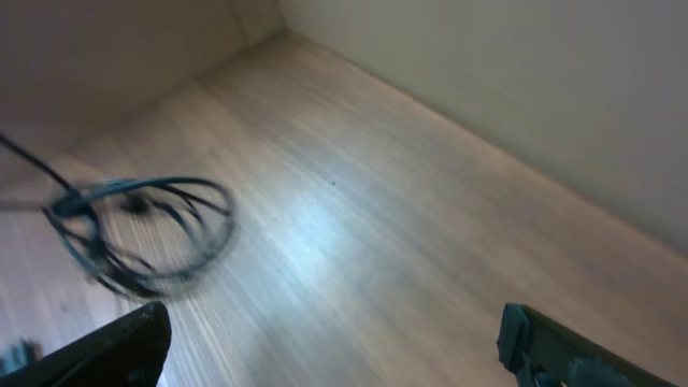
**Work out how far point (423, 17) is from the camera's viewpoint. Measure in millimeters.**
555

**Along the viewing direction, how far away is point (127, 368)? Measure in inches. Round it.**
3

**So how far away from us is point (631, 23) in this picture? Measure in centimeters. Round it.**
35

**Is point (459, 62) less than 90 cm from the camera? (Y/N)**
Y

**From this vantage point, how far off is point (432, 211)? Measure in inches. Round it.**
21

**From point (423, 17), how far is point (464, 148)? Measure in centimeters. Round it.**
22

